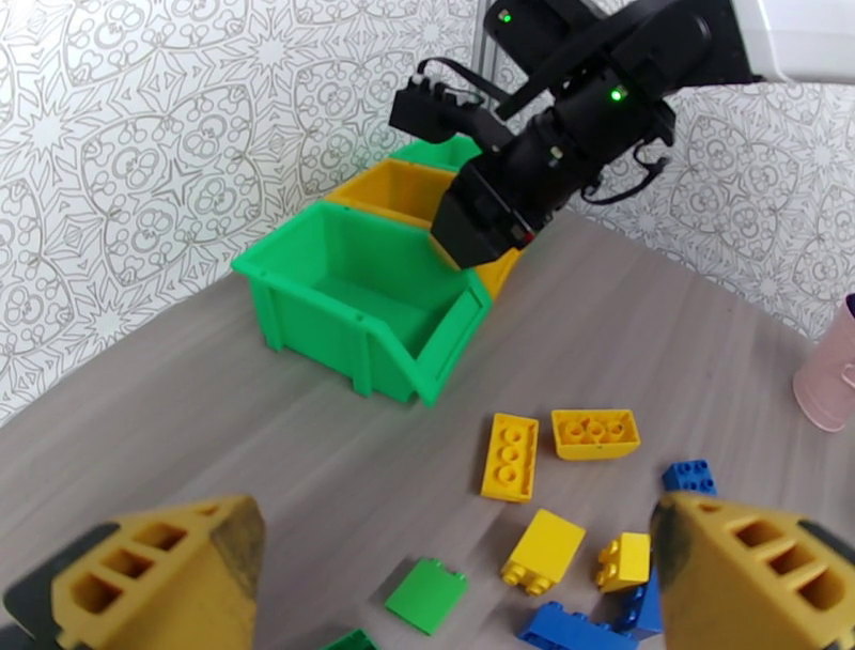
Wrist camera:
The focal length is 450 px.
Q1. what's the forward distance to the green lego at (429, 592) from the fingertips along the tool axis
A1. Still 5.7 cm.

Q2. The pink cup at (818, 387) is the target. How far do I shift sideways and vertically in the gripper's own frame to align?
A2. It's 37.1 cm right and 13.1 cm down.

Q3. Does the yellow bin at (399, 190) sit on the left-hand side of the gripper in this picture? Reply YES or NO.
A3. YES.

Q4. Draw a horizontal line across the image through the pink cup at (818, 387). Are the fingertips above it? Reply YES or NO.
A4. NO.

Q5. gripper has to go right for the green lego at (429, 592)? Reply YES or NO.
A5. NO.

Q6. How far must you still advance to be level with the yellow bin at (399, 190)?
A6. The yellow bin at (399, 190): 43.1 cm.

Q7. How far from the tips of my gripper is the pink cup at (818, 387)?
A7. Roughly 43.5 cm.

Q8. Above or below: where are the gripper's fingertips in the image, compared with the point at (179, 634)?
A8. The gripper's fingertips appear above the point at (179, 634) in the image.

